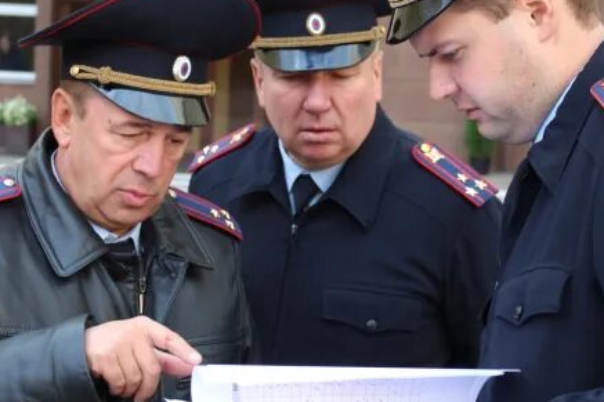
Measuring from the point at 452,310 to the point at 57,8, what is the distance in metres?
17.0

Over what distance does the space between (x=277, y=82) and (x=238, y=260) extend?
691 mm

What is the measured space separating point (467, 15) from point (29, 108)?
18.0m

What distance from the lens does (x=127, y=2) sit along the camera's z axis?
8.55 feet

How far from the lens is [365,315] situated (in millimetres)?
3319

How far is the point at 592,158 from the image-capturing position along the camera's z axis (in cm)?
209

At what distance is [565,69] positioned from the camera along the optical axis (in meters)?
2.18

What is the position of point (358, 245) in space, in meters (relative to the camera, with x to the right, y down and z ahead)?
(0.14, 0.11, 3.38)

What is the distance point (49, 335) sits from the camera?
2293 mm

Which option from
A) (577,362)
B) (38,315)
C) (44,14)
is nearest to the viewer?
(577,362)

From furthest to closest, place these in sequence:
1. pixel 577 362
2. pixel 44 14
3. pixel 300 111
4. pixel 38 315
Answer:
1. pixel 44 14
2. pixel 300 111
3. pixel 38 315
4. pixel 577 362

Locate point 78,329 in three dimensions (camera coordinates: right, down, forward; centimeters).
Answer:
(-37, 21, 228)

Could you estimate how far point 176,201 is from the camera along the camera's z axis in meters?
2.88

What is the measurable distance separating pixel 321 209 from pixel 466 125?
15646 mm

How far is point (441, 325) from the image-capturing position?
3383 millimetres

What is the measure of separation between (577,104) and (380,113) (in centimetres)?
151

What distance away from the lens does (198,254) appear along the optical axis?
9.02ft

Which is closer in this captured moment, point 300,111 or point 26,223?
point 26,223

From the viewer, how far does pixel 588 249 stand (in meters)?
2.06

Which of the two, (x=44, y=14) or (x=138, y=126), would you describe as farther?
(x=44, y=14)

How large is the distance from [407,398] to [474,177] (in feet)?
4.58

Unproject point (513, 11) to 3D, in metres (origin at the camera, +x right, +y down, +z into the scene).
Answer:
(0.33, -0.29, 2.13)

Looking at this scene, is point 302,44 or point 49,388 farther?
point 302,44
